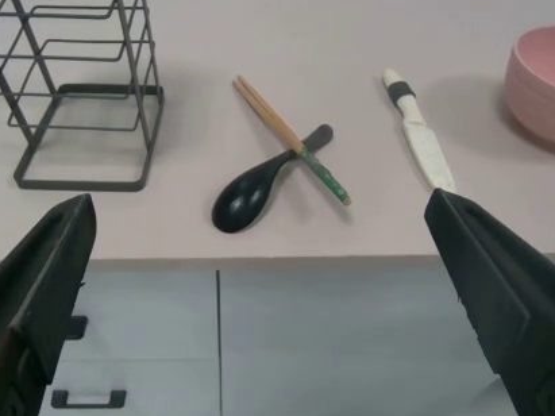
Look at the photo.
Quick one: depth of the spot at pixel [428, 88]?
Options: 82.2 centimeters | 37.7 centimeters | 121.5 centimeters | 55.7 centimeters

55.7 centimeters

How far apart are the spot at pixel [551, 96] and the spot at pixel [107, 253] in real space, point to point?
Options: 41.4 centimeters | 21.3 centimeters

41.4 centimeters

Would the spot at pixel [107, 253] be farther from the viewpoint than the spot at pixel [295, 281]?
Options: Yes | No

No

